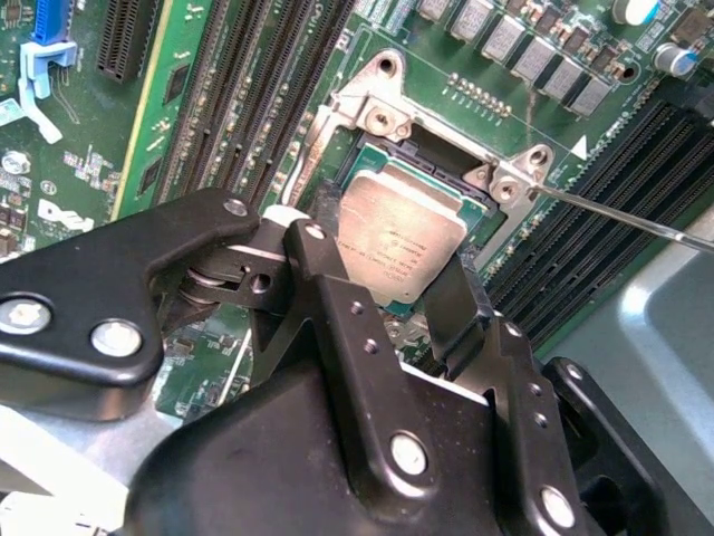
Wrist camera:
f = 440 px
Input: Does the spot at (543, 458) appear deeper in the image than the cpu near (398, 236)? (yes/no)
Output: no
Input: distance camera the spot at (343, 86)
Output: 129mm
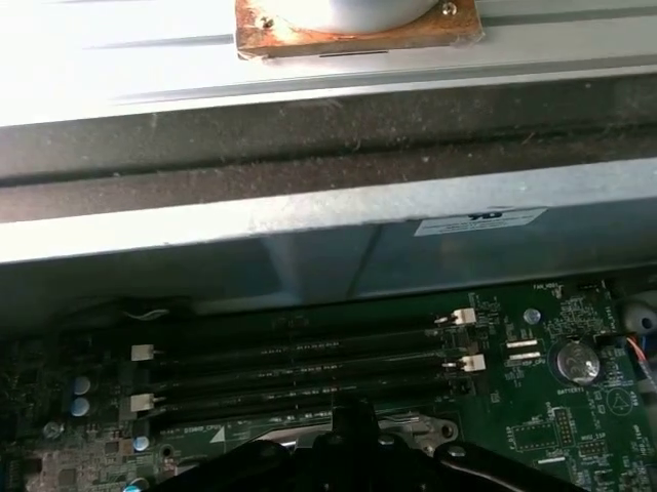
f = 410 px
Input: Does the grey case wall near (309, 227) appear deeper in the image than the spot at (523, 312)? (yes/no)
Output: no
Input: distance camera the spot at (641, 303)
Output: 197mm
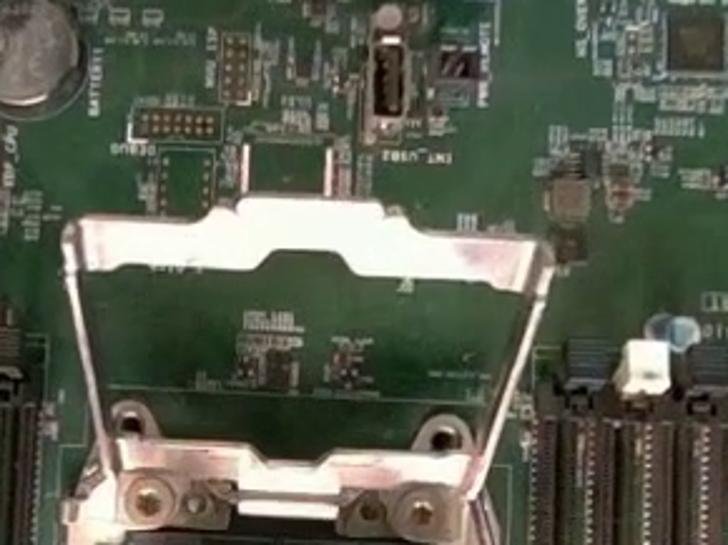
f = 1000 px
Input: Does the spot at (119, 182) appear deeper in the image than the spot at (141, 242)? (yes/no)
Output: yes
Input: distance camera the spot at (277, 312)
Output: 178mm
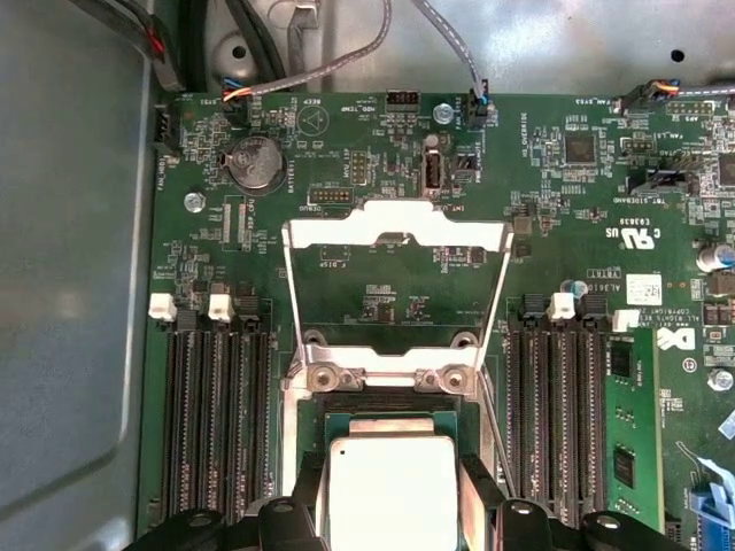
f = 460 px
Input: Does the spot at (43, 270) appear deeper in the image than the spot at (369, 36)? (yes/no)
Output: no
Input: distance camera the spot at (100, 223)
Output: 145mm
